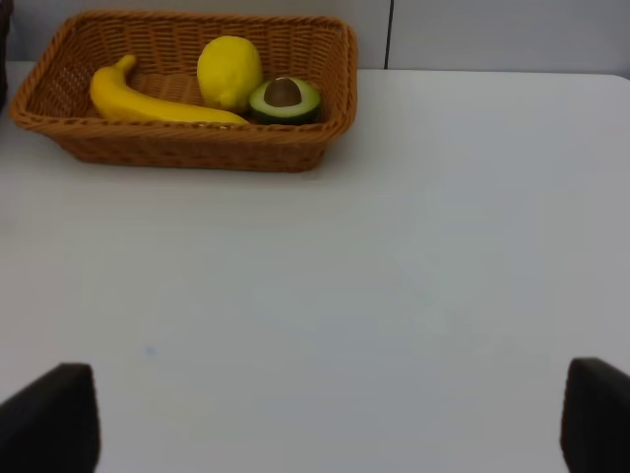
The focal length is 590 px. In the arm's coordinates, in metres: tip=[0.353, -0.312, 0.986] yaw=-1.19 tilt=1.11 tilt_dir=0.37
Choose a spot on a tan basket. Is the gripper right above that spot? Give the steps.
Tan basket: at (188, 152)
Spot straight below the gripper: below the picture
Error right in the picture ≈ -0.106 m
Error up in the picture ≈ 0.347 m
Picture right, in the arm's axes = (cos(yaw), sin(yaw)) = (cos(-1.19), sin(-1.19)) = (0.372, -0.928)
Picture up, in the arm's axes = (-sin(yaw), cos(yaw)) = (0.928, 0.372)
Move = error right × picture right + error up × picture up = -0.106 × (0.372, -0.928) + 0.347 × (0.928, 0.372) = (0.283, 0.227) m
Target = tip + move = (0.353, -0.312) + (0.283, 0.227) = (0.636, -0.085) m
Distance to move = √(0.283² + 0.227²) = 0.363 m
Lined up (within 0.02 m)? 0.363 ≥ 0.02, so no
